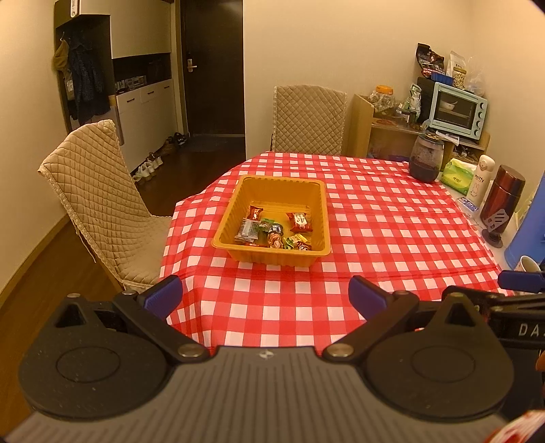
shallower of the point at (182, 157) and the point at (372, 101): point at (372, 101)
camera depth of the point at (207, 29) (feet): 8.5
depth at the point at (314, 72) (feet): 4.8
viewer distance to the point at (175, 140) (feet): 10.1
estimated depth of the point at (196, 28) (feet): 8.5
